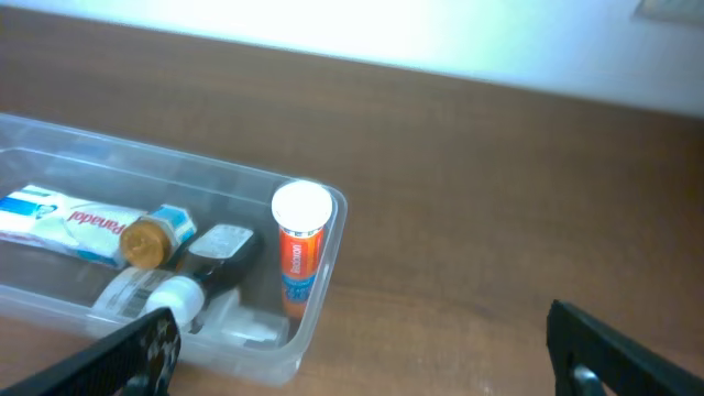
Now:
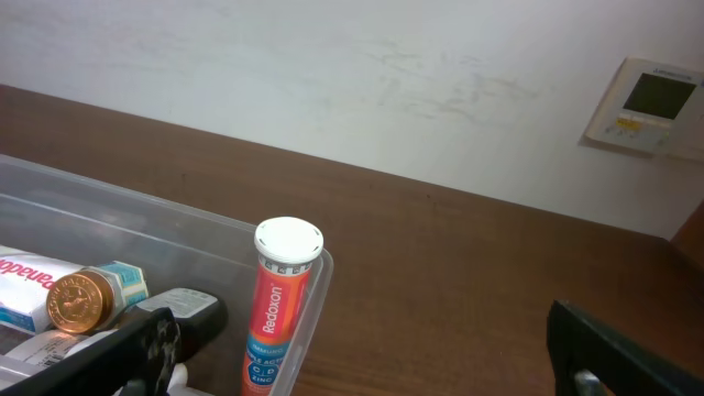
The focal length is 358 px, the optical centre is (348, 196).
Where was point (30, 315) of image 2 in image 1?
[111, 257]
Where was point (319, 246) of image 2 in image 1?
[330, 211]
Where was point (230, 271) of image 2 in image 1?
[260, 207]
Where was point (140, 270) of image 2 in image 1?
[184, 211]
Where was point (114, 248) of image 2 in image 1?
[159, 191]
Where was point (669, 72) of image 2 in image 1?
out of view
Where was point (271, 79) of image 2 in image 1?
out of view
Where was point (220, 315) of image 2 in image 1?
[258, 243]
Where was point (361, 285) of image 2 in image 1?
[381, 200]
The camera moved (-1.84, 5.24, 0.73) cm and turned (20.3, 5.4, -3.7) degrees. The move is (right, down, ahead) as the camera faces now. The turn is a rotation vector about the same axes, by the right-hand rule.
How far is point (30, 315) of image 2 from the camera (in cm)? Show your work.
In image 1: (111, 257)
Lens distortion: small
With the camera's turn undone = (111, 257) rotated by (-20.3, -5.4, 3.7) degrees = (12, 392)
Parallax in y = 392 - 315 = 77 px
Pixels from centre = 392 - 196 = 196 px
Depth = (focal length * move down - pixels from centre * move ahead) / parallax = (358 * 5.24 - 196 * 0.73) / 77 = (1875.92 - 143.08) / 77 = 1732.84 / 77 = 22.5 cm
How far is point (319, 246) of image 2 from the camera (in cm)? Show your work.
In image 1: (330, 211)
Lens distortion: small
With the camera's turn undone = (330, 211) rotated by (-20.3, -5.4, 3.7) degrees = (287, 344)
Parallax in y = 344 - 246 = 98 px
Pixels from centre = 344 - 196 = 148 px
Depth = (focal length * move down - pixels from centre * move ahead) / parallax = (358 * 5.24 - 148 * 0.73) / 98 = (1875.92 - 108.04) / 98 = 1767.88 / 98 = 18.0 cm
